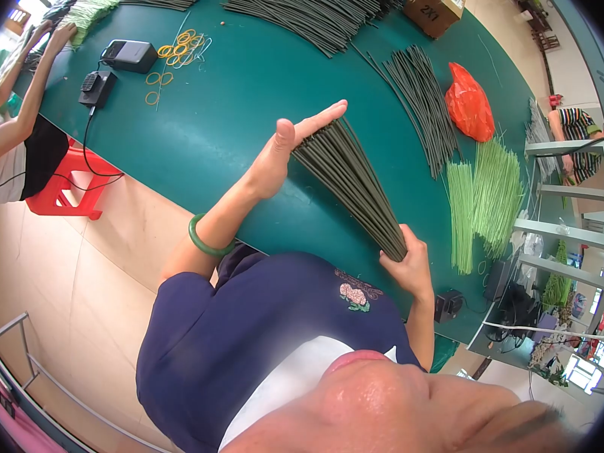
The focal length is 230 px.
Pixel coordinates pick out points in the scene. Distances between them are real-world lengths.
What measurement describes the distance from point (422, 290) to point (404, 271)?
0.165 feet

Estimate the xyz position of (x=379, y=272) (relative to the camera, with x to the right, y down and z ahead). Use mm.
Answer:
(163, 96, 460)

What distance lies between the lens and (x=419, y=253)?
0.347 metres

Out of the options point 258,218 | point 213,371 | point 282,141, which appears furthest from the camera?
point 258,218

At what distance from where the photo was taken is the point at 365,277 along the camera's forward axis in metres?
0.447

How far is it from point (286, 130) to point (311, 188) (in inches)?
8.01

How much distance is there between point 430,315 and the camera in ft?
1.185

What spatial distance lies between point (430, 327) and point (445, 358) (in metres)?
0.505

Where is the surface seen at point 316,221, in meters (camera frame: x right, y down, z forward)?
(0.026, -0.010, 0.415)

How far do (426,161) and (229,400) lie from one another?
1.723 feet

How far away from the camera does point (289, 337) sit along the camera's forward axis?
20.5 centimetres

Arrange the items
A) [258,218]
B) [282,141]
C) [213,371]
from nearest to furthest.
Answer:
[213,371] → [282,141] → [258,218]

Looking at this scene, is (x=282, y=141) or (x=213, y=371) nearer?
(x=213, y=371)

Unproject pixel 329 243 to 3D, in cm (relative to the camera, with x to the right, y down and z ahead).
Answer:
(5.0, 3.2, 42.5)

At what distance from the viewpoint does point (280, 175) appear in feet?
0.846

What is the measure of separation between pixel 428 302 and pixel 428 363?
15.1 centimetres

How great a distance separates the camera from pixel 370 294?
0.313m

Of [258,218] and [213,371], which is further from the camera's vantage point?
[258,218]

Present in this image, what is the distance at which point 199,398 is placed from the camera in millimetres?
123

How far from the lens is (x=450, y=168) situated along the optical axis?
17.92 inches

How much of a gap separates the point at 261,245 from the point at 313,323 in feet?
0.688

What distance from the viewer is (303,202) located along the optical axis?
406 millimetres
